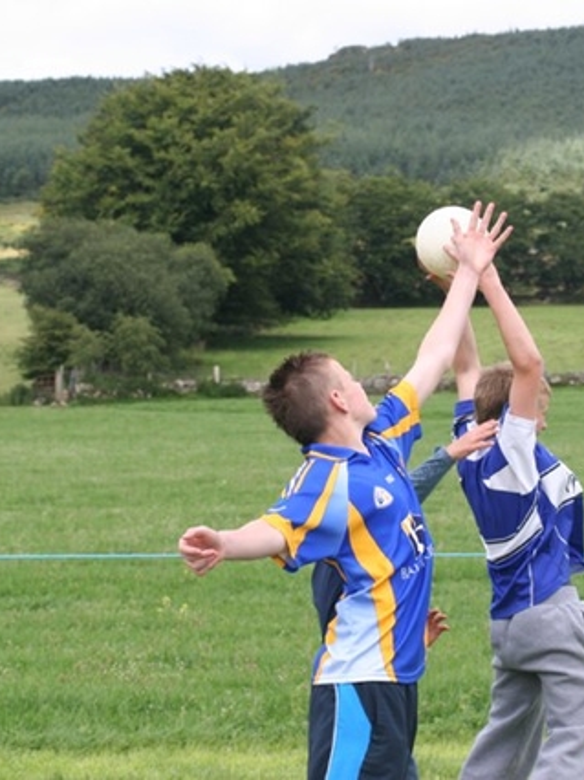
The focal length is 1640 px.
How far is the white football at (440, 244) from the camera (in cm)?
712.9
